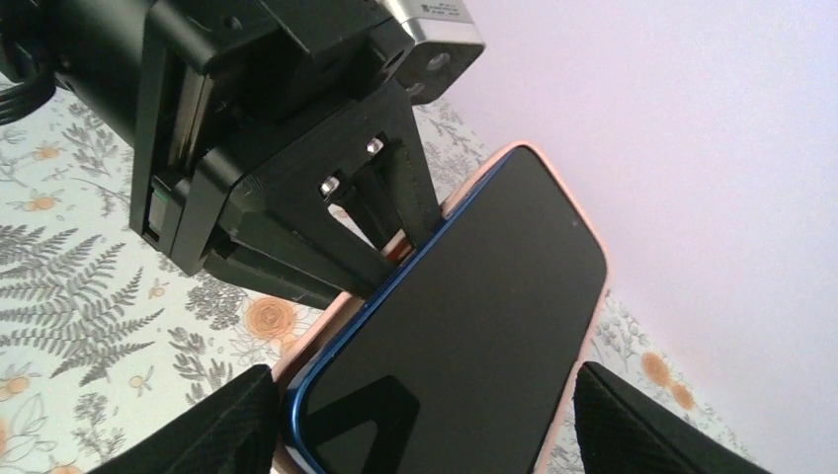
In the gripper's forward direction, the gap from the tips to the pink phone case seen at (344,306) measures one inch.
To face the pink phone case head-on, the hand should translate one inch left and zero inches up.
